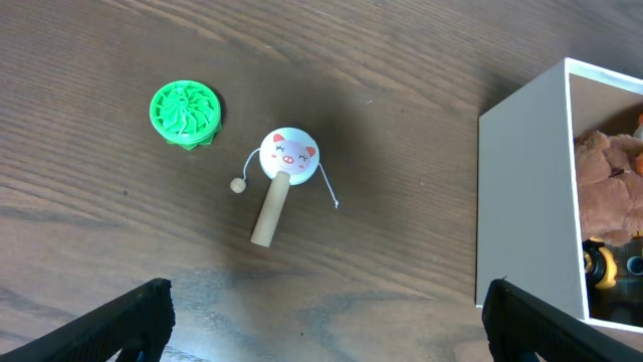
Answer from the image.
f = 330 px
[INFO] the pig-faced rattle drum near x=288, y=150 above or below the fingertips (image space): above
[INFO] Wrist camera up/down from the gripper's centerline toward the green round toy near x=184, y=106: up
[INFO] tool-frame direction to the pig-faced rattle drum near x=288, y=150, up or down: down
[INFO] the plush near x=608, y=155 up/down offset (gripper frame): down by 22 mm
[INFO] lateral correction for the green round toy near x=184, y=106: left
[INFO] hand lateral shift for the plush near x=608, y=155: right by 227 mm
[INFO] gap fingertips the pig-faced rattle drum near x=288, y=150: 189 mm
